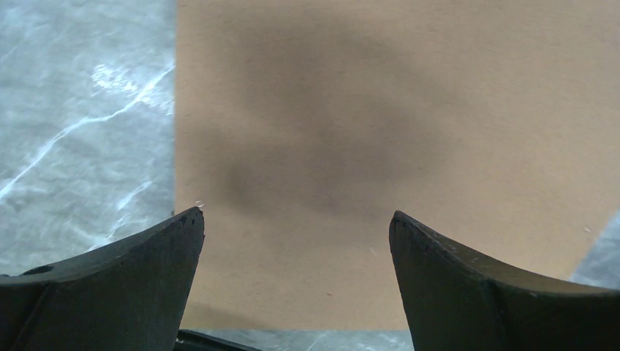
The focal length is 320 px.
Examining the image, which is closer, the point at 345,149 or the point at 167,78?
the point at 167,78

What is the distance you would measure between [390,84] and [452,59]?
0.116ft

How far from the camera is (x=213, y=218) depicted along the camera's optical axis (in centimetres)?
18.8

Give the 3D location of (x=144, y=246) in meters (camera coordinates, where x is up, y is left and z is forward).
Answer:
(-0.021, 0.050, 0.095)

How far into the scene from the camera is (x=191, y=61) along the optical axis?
5.85 inches

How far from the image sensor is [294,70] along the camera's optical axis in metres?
0.16

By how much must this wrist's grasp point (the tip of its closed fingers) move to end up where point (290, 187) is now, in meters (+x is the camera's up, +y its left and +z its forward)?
(0.012, 0.005, 0.037)

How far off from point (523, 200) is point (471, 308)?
0.18m

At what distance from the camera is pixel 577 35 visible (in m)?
0.17

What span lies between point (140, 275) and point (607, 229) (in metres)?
0.32

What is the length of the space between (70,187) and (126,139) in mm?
44

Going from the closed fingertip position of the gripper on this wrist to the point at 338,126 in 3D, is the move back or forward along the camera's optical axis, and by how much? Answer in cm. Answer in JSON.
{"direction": "forward", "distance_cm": 2.4}

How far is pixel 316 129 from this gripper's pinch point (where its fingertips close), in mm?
50

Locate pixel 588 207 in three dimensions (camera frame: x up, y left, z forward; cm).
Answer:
(-2.1, -20.2, 22.5)

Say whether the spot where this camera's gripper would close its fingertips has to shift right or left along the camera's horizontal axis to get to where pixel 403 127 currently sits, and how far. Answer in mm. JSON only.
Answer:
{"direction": "right", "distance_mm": 59}

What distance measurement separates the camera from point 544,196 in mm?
215

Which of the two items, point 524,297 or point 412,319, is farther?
point 412,319

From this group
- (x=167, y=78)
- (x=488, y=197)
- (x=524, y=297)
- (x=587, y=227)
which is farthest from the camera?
(x=587, y=227)

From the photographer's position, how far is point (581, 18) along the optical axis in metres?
0.16

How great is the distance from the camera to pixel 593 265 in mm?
263

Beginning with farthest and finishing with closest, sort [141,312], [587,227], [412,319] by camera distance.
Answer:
1. [587,227]
2. [412,319]
3. [141,312]

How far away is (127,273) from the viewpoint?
0.282 ft

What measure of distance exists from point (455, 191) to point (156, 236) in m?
0.18

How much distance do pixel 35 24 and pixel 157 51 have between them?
0.05 m

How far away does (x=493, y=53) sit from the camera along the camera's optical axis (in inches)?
6.55

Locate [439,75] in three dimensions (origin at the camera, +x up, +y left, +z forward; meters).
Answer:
(0.055, -0.070, 0.168)

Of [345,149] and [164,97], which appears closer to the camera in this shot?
[164,97]
